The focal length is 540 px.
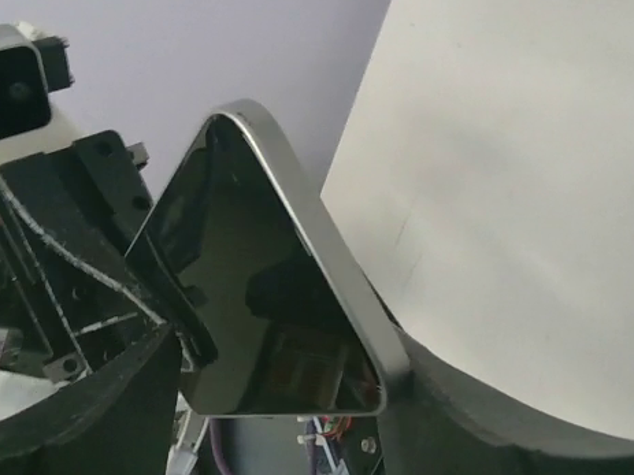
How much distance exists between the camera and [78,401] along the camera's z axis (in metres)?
0.09

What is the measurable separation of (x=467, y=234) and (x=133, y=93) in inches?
17.74

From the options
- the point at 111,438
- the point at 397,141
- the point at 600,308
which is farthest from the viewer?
the point at 397,141

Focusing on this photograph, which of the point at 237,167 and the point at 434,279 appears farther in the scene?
the point at 434,279

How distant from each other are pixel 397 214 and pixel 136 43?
37.5 centimetres

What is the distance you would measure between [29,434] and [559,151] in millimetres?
331

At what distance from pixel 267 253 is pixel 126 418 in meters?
0.04

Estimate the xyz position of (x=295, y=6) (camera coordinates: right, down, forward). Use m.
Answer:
(-0.028, -0.278, 0.657)

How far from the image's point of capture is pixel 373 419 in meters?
0.44

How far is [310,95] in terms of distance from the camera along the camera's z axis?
2.321 ft

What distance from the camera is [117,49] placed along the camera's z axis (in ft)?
2.03

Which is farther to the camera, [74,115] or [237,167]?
[74,115]

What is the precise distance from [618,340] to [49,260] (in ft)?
0.88

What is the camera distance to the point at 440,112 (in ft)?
1.53

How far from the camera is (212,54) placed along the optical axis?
0.65 m

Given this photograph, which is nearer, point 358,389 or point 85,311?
point 358,389

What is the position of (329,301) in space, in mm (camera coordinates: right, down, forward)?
(2, 13, 105)

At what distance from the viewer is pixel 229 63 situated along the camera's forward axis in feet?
2.18

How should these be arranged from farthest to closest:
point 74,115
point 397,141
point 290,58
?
point 290,58, point 74,115, point 397,141

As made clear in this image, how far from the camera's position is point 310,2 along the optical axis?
2.165 feet

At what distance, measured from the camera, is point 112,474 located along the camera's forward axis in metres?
0.08

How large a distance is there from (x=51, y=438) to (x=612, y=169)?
303 millimetres

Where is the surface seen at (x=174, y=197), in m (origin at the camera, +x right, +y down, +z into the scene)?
(-0.038, -0.011, 0.141)
